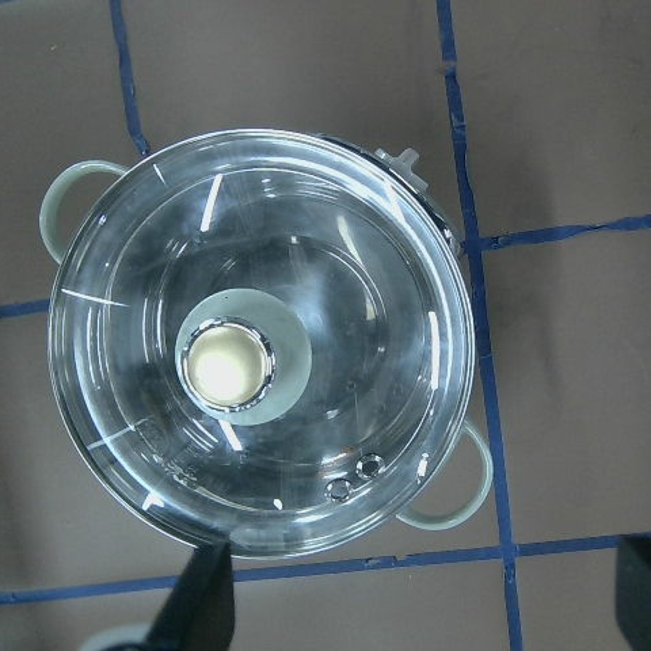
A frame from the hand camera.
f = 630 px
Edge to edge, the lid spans 9.5 inches.
